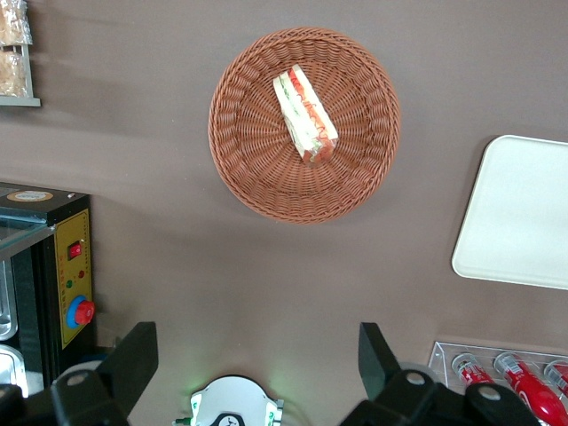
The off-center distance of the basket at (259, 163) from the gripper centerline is 3.1cm to the left.
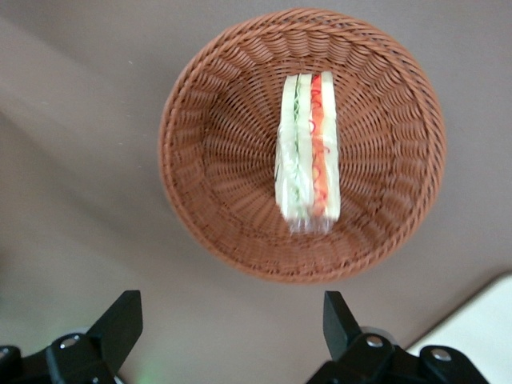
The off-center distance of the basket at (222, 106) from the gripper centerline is 2.7cm to the left.
